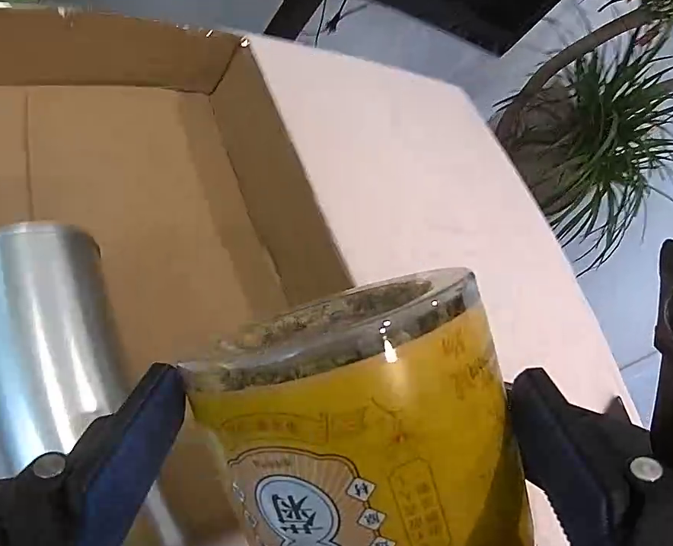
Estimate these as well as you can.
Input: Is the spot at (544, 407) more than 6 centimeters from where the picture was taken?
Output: yep
